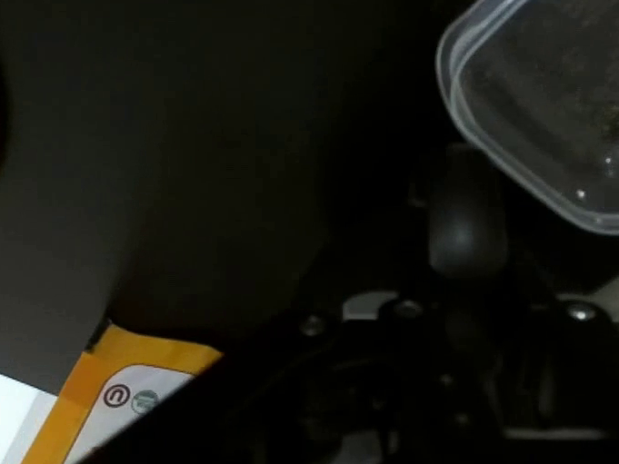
Question: Give me the depth of the point at (344, 17). Give it in millimeters. Reply in plain English.
Answer: Maybe 205 mm.

Question: how far away is the point at (334, 53) from the camera in this shot
Give it in millimeters. Reply in plain English.
Answer: Approximately 215 mm.

Question: Which is more close to camera, the point at (490, 75) or the point at (169, 154)? Reply in plain English.
Answer: I'd say the point at (490, 75).

Question: Could you estimate how far the point at (409, 14) is from the camera, in millimeters? Reply in plain English.
Answer: It's 202 mm away.

Question: What's the camera depth reading for the point at (131, 385), in millimeters? Reply in plain English.
Answer: Approximately 298 mm.

